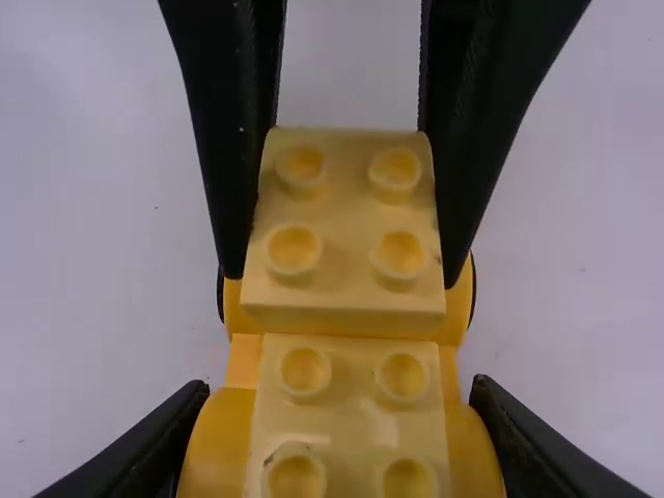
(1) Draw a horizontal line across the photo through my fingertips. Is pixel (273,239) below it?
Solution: no
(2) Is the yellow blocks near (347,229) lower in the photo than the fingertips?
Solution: no
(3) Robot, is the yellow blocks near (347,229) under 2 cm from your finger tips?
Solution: no
